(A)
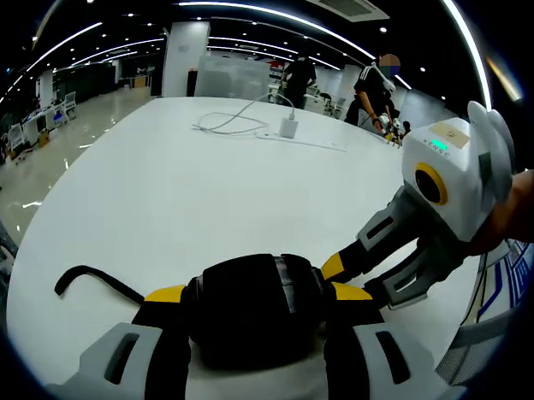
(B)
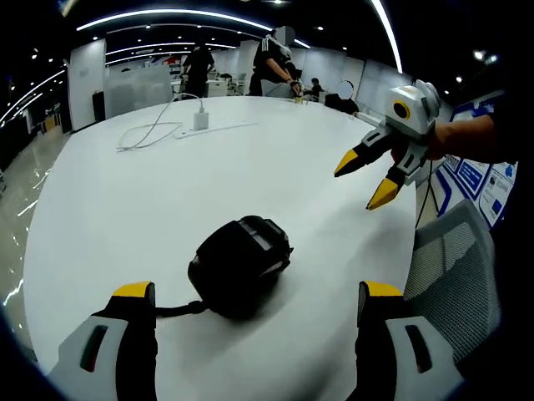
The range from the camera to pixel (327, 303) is 0.17 m.
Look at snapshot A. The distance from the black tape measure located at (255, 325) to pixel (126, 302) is 0.13 m.
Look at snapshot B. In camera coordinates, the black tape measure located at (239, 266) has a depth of 0.11 m.
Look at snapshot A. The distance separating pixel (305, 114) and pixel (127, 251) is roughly 0.99 m.
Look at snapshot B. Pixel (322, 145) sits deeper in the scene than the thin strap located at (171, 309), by 0.41 m.
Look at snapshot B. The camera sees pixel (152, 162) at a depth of 0.31 m.
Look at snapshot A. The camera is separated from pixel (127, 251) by 0.14 m.
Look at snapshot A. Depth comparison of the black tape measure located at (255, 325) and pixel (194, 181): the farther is pixel (194, 181).
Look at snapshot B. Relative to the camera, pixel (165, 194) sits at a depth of 0.25 m.
